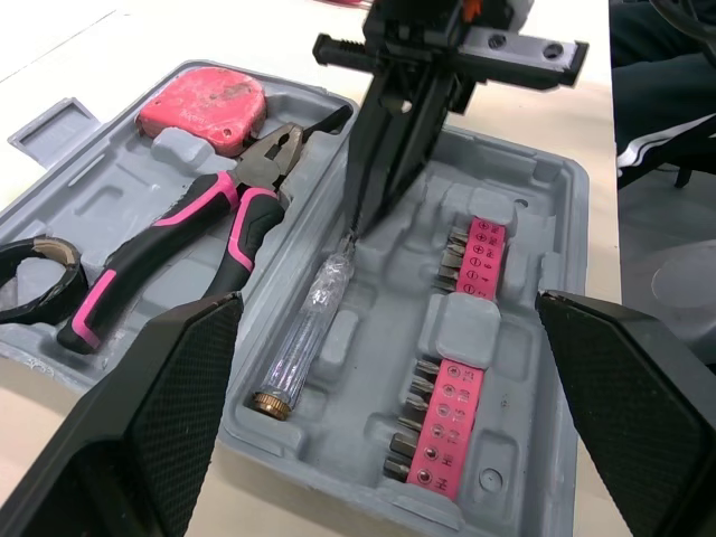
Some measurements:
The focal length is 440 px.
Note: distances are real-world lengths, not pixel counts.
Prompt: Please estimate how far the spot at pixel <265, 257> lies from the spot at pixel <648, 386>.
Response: Somewhere around 15.1 cm.

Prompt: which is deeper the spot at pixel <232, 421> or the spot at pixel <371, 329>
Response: The spot at pixel <371, 329>, it's more distant.

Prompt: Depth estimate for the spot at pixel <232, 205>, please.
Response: Maybe 21.6 cm.

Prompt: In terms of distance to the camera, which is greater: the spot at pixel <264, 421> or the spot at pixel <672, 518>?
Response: It would be the spot at pixel <264, 421>.

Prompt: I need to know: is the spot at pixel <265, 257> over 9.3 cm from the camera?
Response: yep

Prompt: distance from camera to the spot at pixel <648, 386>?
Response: Roughly 6.5 cm.

